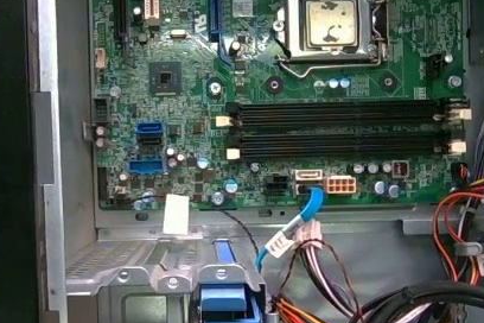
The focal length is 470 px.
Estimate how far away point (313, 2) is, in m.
0.304
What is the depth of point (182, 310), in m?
0.179
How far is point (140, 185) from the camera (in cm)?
31.4
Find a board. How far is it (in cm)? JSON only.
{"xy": [153, 76], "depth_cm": 31.2}
